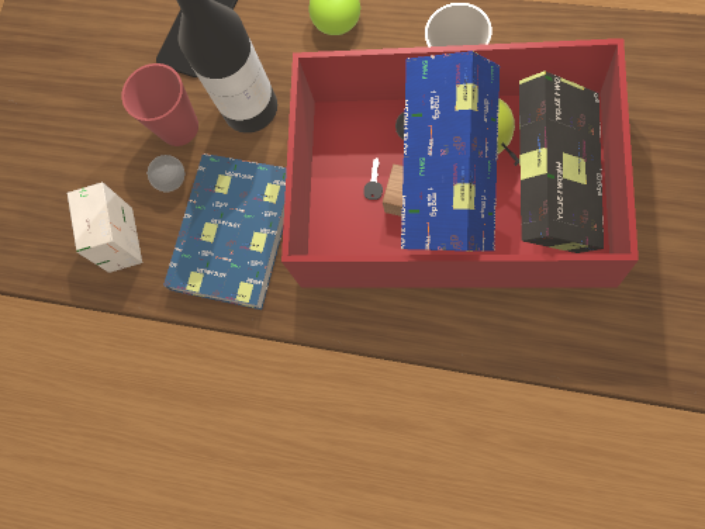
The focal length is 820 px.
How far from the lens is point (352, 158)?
1060mm

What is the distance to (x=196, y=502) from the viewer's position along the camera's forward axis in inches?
65.98

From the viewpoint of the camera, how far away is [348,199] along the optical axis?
3.429ft

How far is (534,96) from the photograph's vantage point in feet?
2.957

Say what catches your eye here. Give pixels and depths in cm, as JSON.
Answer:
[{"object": "bottle", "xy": [221, 54], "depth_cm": 90.7}, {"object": "box", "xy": [451, 152], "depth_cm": 86.1}, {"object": "ball", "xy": [166, 173], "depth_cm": 104.0}]

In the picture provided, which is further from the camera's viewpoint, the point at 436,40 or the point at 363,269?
the point at 436,40

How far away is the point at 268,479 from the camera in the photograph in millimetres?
1671

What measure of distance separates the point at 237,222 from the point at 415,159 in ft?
0.872

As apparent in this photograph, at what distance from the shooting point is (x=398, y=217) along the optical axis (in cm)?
103.0

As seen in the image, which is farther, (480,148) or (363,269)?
(363,269)

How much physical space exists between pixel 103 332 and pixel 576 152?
4.021 ft

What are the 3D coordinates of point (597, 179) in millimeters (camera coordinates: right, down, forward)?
(275, -96, 928)

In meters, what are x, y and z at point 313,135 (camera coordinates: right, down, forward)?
(-0.052, -0.169, 1.074)

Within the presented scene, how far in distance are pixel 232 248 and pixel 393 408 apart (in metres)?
0.766

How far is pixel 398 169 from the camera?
100.6 cm

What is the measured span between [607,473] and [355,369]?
53.1 centimetres

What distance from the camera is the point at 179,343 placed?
1.771m
